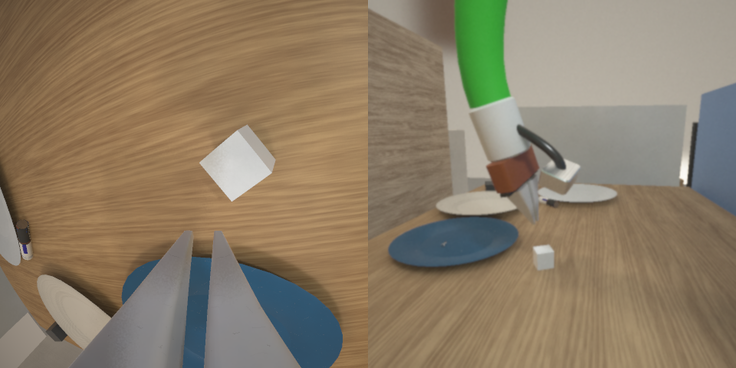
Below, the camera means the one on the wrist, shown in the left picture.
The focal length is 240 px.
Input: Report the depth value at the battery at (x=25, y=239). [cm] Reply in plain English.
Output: It's roughly 30.5 cm from the lens.
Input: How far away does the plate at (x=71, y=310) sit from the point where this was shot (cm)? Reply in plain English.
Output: I'd estimate 35.3 cm.
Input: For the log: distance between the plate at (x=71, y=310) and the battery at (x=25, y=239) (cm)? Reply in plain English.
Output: About 14.6 cm.
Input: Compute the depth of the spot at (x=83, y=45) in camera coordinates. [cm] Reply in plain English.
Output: It's 17.0 cm away.
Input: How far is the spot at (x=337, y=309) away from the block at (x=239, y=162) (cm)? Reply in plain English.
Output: Roughly 15.6 cm.
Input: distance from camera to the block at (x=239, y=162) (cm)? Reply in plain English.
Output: 12.1 cm.
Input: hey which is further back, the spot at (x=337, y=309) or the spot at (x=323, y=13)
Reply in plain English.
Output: The spot at (x=337, y=309), by depth.
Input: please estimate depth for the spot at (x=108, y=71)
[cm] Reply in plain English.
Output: I'd estimate 16.8 cm.
